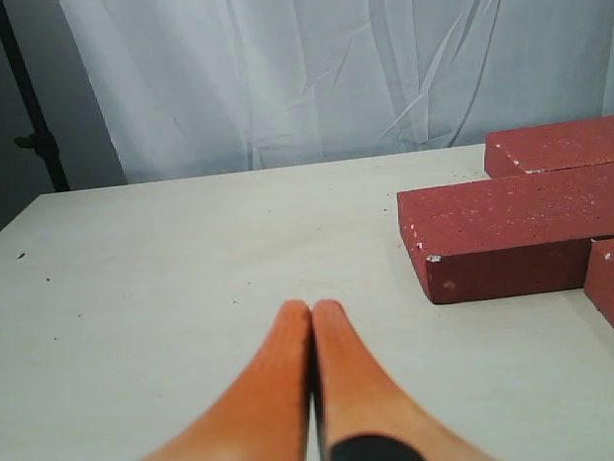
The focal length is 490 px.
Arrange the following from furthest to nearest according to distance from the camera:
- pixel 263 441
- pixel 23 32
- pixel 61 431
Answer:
pixel 23 32 → pixel 61 431 → pixel 263 441

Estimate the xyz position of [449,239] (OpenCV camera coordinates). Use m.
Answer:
(0.115, 0.007, 0.398)

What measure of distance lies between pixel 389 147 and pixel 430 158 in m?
0.08

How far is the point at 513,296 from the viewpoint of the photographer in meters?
0.40

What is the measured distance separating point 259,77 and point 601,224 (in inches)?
17.99

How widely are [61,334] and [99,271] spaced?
0.10 metres

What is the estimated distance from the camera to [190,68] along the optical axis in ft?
2.17

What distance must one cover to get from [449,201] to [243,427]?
411 millimetres

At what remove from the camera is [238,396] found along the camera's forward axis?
3.05 inches

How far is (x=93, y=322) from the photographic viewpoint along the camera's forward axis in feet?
1.45

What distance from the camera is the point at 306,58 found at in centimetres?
65.5

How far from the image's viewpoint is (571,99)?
689 mm

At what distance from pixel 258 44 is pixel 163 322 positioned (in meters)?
0.40

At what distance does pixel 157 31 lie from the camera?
635mm

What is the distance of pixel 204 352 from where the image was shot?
39.2 cm

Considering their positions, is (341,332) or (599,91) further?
(599,91)

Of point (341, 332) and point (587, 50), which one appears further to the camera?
point (587, 50)

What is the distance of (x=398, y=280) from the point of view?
0.44 metres

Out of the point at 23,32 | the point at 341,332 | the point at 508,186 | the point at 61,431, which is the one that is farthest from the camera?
the point at 23,32

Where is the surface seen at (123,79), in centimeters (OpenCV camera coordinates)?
(-25.4, -20.8, 67.0)

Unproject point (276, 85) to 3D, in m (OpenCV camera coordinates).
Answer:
(-0.042, -0.202, 0.674)

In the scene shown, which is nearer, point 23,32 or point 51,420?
point 51,420

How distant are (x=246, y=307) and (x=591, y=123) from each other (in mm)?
447
